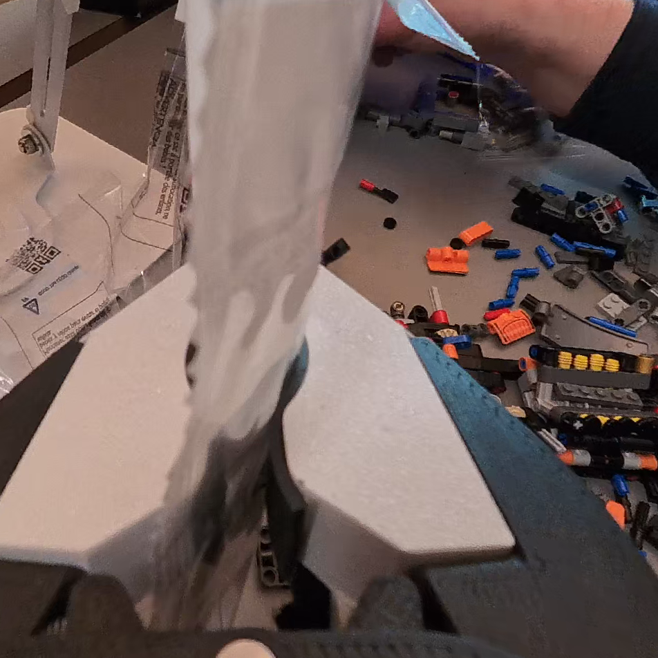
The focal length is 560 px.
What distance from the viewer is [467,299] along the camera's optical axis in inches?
13.53

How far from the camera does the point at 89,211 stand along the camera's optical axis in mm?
316

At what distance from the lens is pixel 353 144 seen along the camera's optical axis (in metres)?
0.402

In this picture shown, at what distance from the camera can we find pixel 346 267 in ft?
1.113

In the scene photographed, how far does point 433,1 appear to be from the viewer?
32.0 centimetres

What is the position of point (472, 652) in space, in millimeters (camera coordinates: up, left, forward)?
(-29, -12, 56)

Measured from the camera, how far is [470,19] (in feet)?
1.070

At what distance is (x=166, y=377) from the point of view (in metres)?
0.085

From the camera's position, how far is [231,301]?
7.6 centimetres

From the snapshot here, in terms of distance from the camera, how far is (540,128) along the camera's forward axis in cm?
43.0
